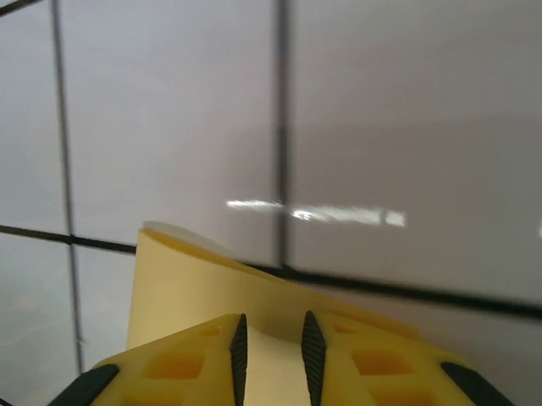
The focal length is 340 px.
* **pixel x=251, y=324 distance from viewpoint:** 102mm
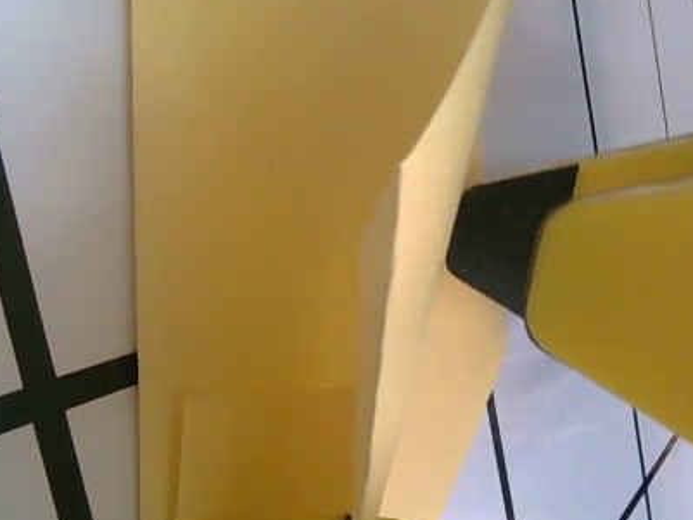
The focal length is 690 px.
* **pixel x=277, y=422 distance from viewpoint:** 103mm
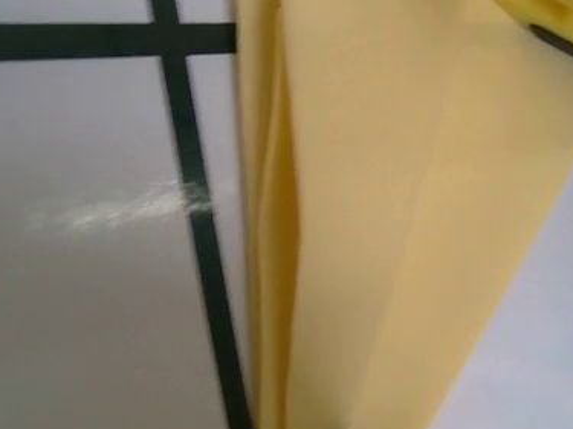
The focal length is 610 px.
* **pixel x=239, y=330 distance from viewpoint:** 85mm
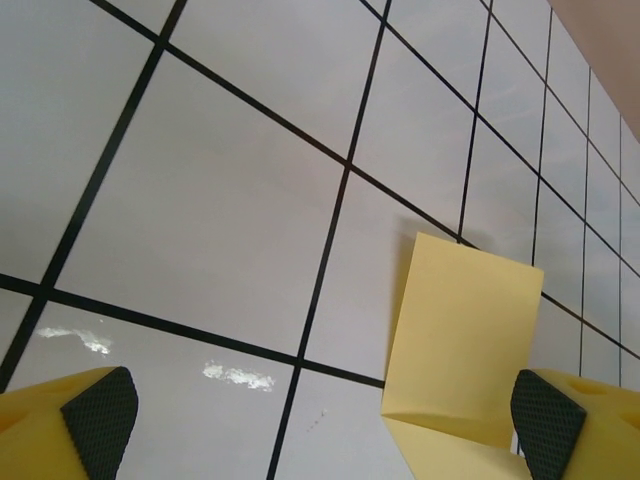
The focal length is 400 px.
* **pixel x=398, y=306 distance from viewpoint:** 215mm
